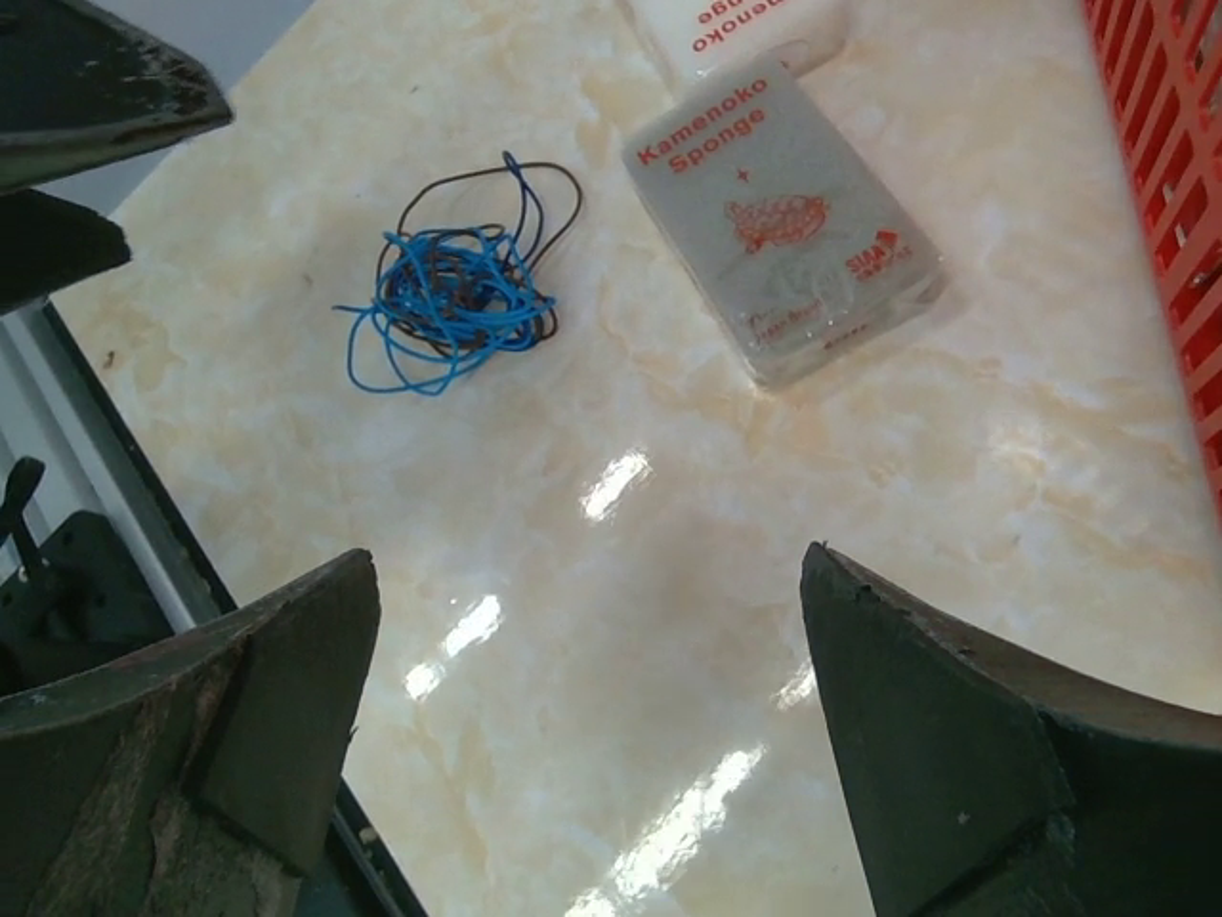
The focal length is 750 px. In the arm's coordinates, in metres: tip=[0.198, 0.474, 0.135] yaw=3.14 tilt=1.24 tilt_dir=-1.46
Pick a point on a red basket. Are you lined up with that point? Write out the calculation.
Red basket: pixel (1156, 46)
Going straight down, the gripper lands at: (701, 637)
Error right in the image ≈ 0.148 m
Error up in the image ≈ 0.149 m
Image right, in the arm's axes = (cos(yaw), sin(yaw)) = (cos(3.14), sin(3.14)) = (-1.000, 0.002)
Image up, in the arm's axes = (-sin(yaw), cos(yaw)) = (-0.002, -1.000)
Move = error right · image right + error up · image up = 0.148 · (-1.000, 0.002) + 0.149 · (-0.002, -1.000) = (-0.148, -0.149) m
Goal = tip + move = (0.198, 0.474) + (-0.148, -0.149) = (0.050, 0.325) m
Distance to move = √((-0.148)² + (-0.149)²) = 0.210 m
Lined up (within 0.02 m)? 0.210 ≥ 0.02, so no
